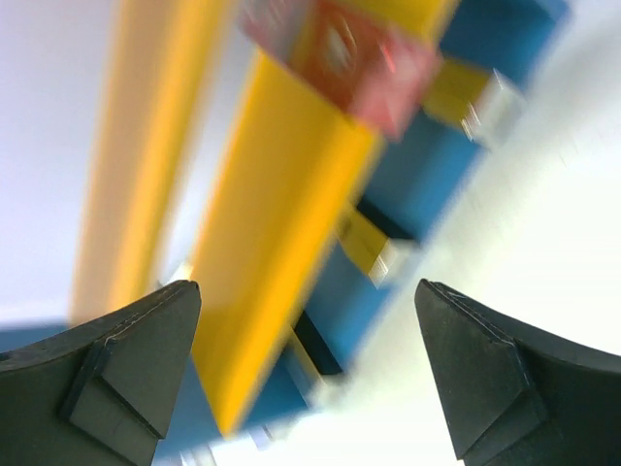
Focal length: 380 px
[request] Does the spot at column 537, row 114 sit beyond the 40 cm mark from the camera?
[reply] No
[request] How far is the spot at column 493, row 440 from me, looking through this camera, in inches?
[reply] Around 3.5 in
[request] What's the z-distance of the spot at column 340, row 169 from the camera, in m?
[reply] Around 0.287 m
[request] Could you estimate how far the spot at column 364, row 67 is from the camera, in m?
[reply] Around 0.219 m
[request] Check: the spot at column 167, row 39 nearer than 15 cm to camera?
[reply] No
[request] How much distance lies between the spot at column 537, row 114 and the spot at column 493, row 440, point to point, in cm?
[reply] Around 30.7 cm
